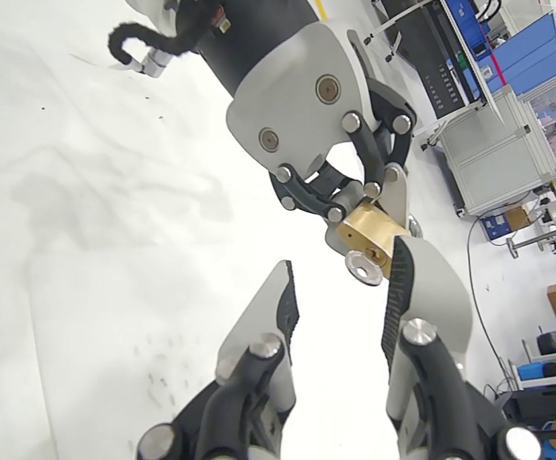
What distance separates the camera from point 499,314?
270.4 centimetres

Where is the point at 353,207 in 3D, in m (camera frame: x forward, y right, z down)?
(0.170, 0.041, -0.013)

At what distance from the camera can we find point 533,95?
2.543 meters

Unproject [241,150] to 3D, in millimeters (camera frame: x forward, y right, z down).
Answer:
(425, -42, -100)

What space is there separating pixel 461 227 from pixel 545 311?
245.8 cm

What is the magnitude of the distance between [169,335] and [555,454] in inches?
108.19

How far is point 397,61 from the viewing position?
3441mm

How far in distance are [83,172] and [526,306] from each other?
449.2 cm

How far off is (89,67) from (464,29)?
119.35 inches

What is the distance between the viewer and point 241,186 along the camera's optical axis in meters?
0.401

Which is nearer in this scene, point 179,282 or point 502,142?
point 179,282

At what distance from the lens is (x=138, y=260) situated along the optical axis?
0.976 feet

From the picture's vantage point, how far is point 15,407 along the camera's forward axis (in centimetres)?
21.2

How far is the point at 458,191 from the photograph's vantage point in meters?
3.186

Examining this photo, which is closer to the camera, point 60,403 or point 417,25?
point 60,403

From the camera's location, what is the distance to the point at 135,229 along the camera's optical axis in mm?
308

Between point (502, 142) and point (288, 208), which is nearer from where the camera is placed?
point (288, 208)
